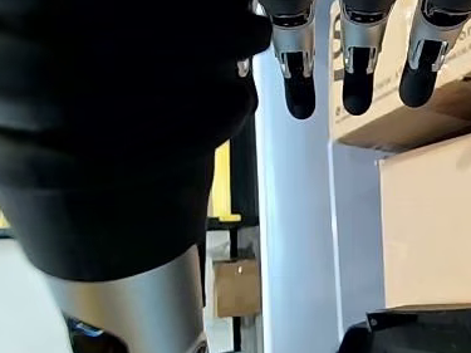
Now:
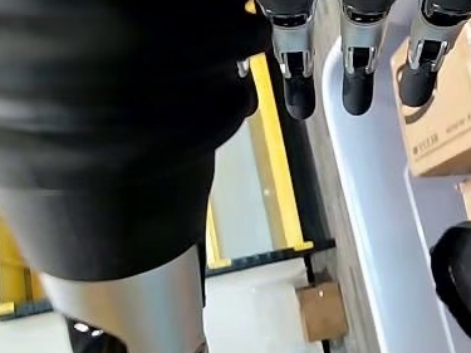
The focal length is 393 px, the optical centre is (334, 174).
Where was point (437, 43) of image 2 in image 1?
on the gripper
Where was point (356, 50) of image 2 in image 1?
on the gripper
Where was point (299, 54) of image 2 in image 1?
on the gripper
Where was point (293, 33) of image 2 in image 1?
on the gripper
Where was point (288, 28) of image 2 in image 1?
on the gripper
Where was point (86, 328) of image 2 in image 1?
on the gripper
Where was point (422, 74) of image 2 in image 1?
on the gripper
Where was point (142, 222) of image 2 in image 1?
on the gripper
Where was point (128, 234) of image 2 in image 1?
on the gripper
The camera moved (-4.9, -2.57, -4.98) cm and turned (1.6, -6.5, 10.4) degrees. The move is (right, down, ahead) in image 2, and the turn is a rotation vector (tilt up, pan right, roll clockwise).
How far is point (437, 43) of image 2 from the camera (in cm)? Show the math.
Match in image 1: it moves with the camera, so can't triangulate
Depth ≈ 13.5 cm
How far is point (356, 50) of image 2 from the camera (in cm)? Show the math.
Match in image 1: it moves with the camera, so can't triangulate
Depth ≈ 14.7 cm
